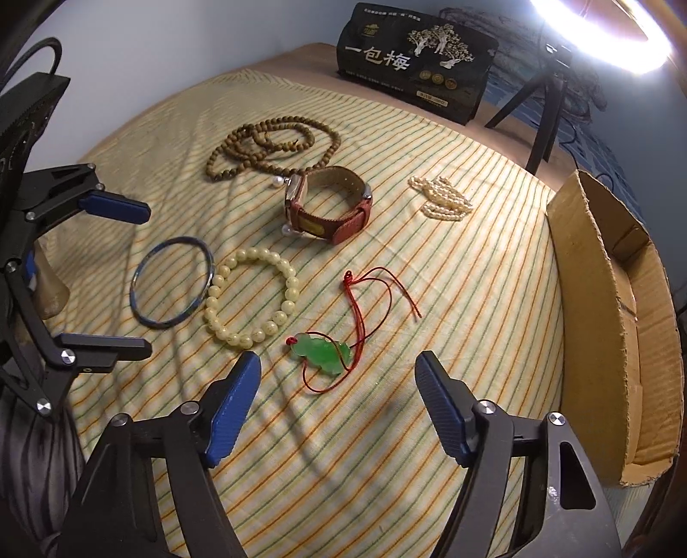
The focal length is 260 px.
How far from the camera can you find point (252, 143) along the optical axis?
0.732 feet

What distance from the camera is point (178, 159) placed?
0.211 m

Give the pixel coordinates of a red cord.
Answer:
[357,312]

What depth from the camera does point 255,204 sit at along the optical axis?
18.3 cm

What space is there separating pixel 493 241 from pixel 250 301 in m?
0.178

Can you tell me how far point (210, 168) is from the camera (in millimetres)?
197

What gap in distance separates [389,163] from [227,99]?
25.6 cm

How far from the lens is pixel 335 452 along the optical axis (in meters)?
0.109

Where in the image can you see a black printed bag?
[412, 60]

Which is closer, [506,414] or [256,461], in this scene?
[506,414]

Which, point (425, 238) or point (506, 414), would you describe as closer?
point (506, 414)

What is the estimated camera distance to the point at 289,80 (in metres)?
0.309

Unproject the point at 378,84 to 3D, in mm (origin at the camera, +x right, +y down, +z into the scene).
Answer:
(61, -306, 315)

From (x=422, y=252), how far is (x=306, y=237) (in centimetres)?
7.7

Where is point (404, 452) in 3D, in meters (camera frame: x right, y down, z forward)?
(0.033, 0.083, 0.110)

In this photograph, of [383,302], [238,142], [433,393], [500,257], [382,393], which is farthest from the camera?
[238,142]

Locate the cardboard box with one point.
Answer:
(601,301)

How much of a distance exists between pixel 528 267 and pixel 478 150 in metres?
0.163

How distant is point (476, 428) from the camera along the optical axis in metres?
0.064

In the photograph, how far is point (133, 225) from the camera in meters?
0.172
